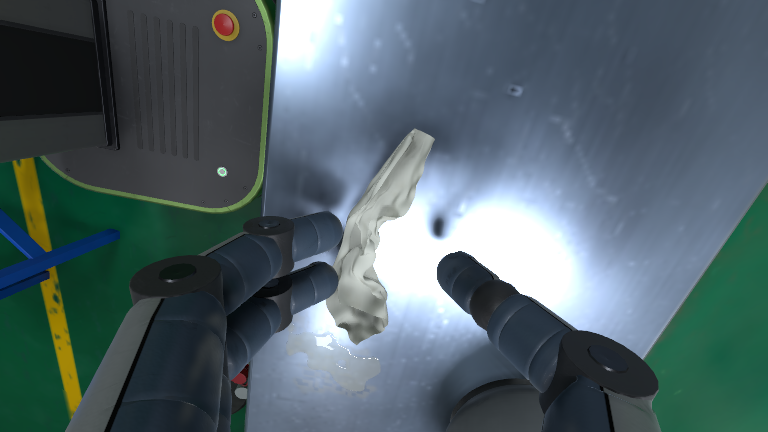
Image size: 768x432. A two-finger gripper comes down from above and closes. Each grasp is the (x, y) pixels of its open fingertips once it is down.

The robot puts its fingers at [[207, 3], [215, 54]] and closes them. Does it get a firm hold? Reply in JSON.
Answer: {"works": false, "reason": "slips"}

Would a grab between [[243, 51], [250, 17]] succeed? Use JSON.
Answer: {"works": false, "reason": "misses"}

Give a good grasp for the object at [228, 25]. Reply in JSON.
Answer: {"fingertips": [[222, 42], [229, 7]]}

